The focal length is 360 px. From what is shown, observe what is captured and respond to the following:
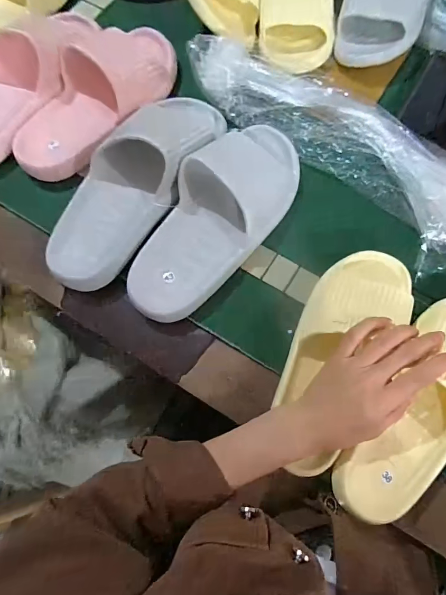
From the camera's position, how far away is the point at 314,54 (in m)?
0.523

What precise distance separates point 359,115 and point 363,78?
0.316 ft

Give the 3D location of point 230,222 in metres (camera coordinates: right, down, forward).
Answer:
(0.013, -0.083, 0.424)

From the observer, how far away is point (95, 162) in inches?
18.06

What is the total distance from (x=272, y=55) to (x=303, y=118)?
0.111 m

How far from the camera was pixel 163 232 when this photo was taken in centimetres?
43.1

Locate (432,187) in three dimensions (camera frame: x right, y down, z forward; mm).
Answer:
(236, -122, 387)

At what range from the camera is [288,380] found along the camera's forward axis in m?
0.359

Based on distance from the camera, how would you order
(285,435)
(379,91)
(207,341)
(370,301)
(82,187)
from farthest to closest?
(379,91) → (82,187) → (207,341) → (370,301) → (285,435)

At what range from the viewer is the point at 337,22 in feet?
1.723

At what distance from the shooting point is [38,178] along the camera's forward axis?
0.482m

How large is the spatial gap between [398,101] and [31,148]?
0.474m

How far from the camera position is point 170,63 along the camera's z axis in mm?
531

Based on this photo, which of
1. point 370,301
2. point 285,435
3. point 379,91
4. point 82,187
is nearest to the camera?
point 285,435

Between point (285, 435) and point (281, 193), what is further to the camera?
point (281, 193)

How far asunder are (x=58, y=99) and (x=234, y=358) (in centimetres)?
40.1

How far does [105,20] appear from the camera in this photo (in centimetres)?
58.9

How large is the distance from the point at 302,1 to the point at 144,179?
0.339 metres

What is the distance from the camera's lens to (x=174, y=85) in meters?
0.538

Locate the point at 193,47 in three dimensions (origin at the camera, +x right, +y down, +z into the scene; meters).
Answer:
(-0.029, -0.290, 0.461)

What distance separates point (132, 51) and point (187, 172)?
0.687 ft

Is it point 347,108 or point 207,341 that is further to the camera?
point 347,108

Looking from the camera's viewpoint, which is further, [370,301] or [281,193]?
[281,193]
